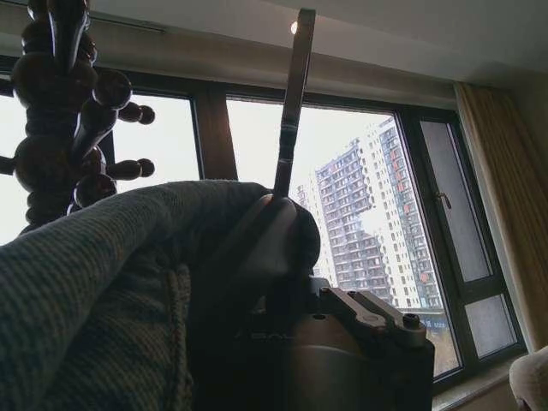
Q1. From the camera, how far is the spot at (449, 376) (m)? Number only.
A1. 1.73

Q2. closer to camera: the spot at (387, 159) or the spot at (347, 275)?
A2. spot at (347, 275)

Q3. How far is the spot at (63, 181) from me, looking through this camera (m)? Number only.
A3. 0.33

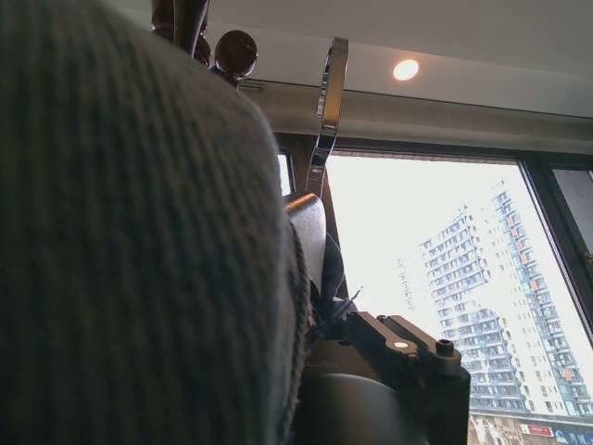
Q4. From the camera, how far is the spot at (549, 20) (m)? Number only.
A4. 1.15

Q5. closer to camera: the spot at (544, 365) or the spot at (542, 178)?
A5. spot at (544, 365)

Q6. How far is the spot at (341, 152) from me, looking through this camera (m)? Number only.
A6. 1.72

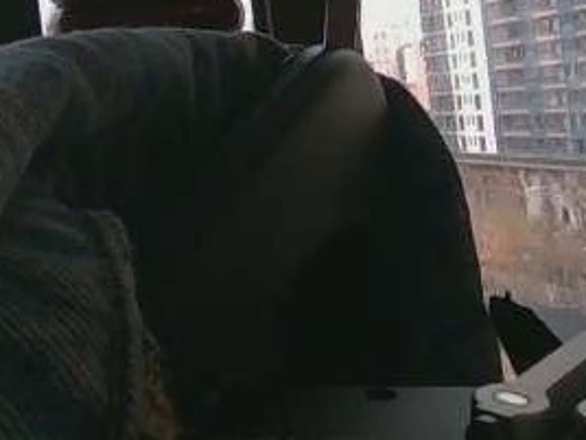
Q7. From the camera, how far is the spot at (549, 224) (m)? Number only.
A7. 1.66

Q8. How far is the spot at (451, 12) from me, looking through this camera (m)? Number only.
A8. 1.53

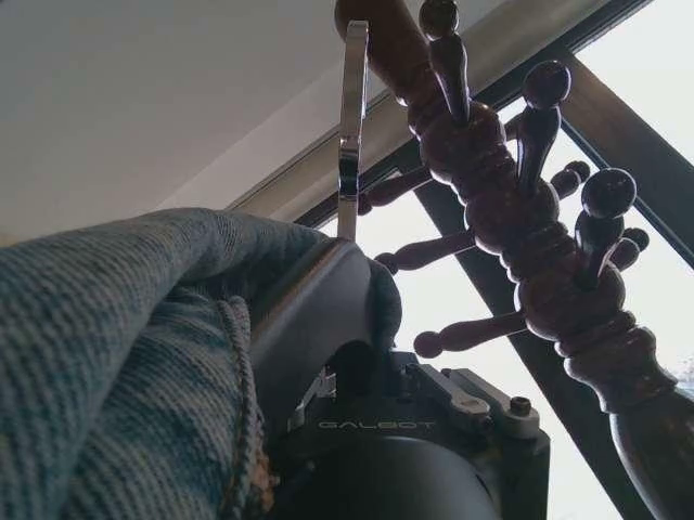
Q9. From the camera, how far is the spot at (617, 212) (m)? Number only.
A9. 0.26

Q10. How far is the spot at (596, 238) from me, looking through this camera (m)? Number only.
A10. 0.28

